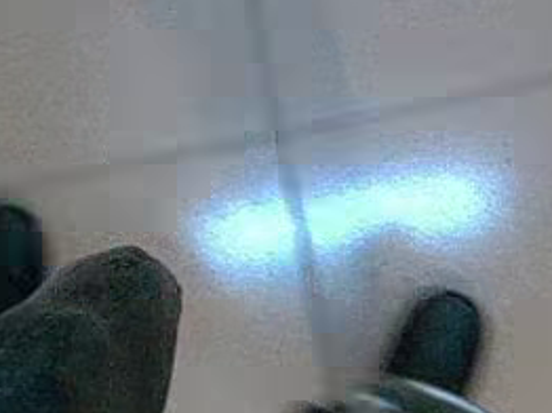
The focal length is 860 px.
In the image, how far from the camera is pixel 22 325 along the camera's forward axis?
0.254 feet

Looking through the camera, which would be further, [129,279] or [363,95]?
[363,95]

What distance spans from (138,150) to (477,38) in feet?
0.899

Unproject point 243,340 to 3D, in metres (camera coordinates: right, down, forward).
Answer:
(-0.024, 0.102, 0.645)

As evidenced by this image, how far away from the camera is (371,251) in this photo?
638 millimetres

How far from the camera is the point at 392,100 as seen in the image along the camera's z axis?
64.1 centimetres

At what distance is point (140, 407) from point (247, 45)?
58.9 centimetres

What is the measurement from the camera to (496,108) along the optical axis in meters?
0.630

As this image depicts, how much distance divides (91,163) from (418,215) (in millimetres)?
254

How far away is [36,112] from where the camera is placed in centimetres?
67.7

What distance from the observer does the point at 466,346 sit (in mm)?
597

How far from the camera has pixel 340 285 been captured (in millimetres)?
639

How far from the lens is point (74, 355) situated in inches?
2.89

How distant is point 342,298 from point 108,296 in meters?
0.559

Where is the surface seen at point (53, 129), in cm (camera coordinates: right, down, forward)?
(-16.9, -5.9, 67.4)

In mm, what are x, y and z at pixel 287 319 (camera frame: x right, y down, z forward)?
(10, 86, 642)

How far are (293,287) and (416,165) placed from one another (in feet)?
0.434

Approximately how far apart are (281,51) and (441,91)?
0.415 ft

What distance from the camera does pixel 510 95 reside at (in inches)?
24.74
